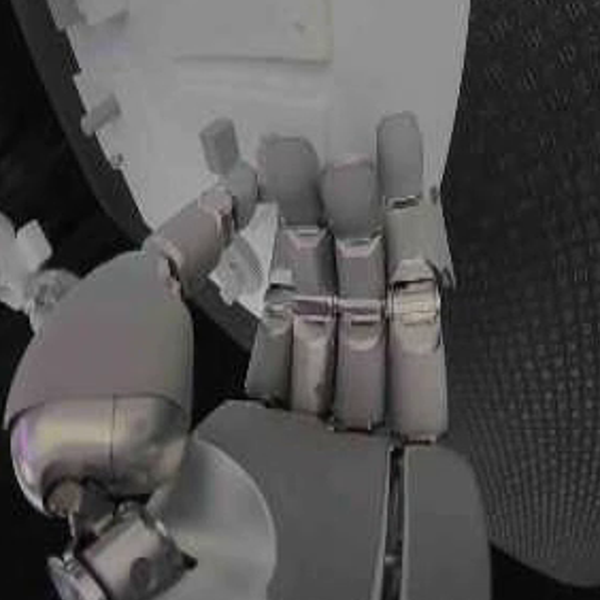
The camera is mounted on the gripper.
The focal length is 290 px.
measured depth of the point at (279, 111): 12.0 cm.
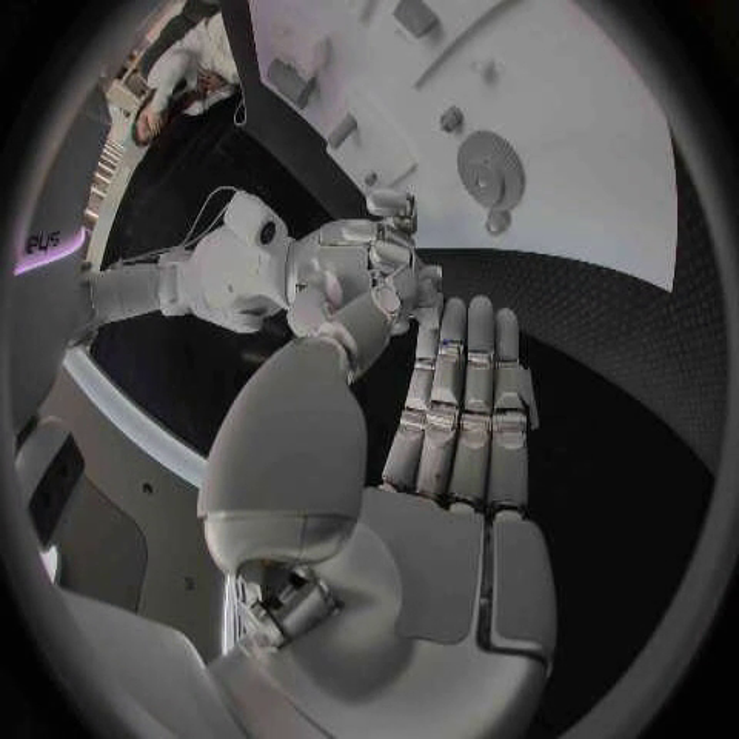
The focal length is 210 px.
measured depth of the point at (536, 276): 18.0 cm.
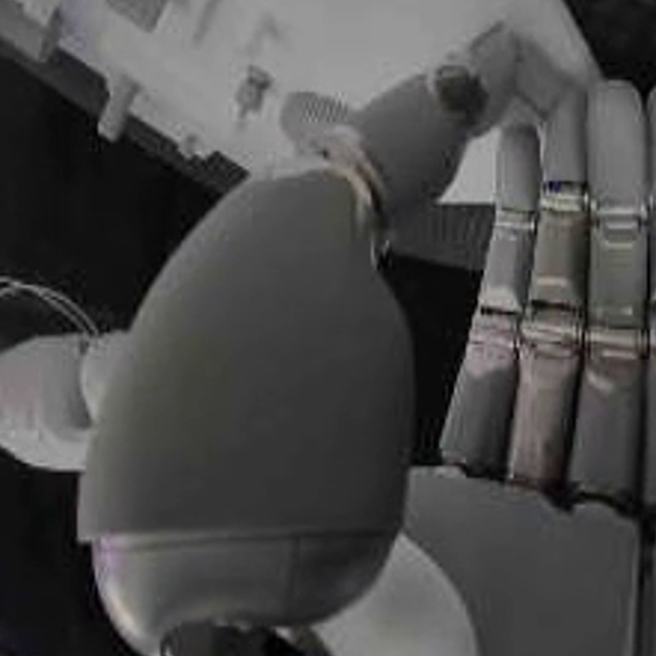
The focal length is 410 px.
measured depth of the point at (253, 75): 18.3 cm.
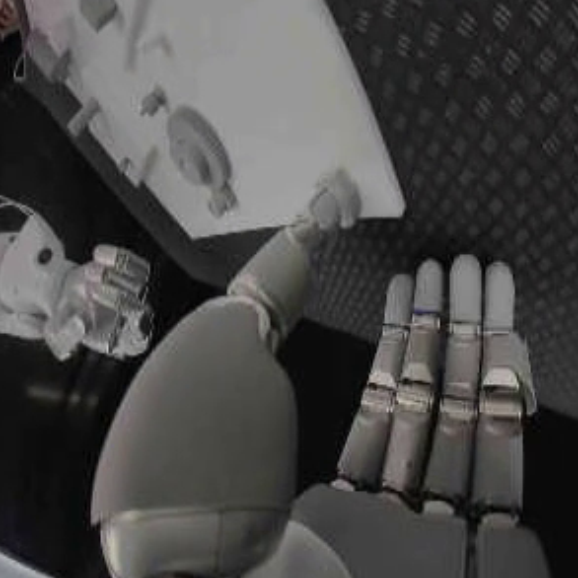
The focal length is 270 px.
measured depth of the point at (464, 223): 11.2 cm.
